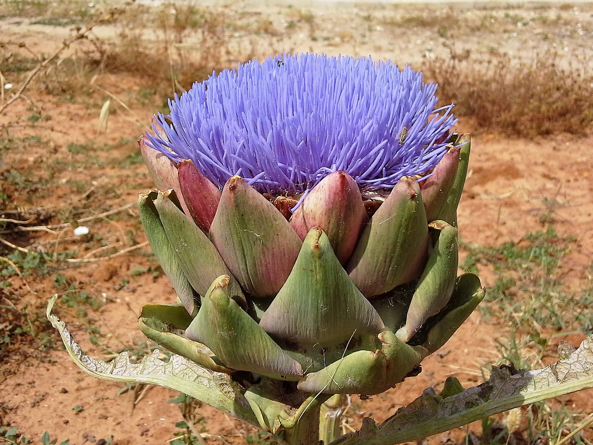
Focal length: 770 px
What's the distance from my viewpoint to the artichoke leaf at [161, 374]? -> Approximately 0.292 meters.
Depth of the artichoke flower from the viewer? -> It's 0.240 meters away.
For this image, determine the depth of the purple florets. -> 0.248 meters or so.
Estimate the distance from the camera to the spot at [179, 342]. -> Approximately 0.256 meters.
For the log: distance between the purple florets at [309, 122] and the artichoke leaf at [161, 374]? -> Roughly 0.114 meters in a straight line.
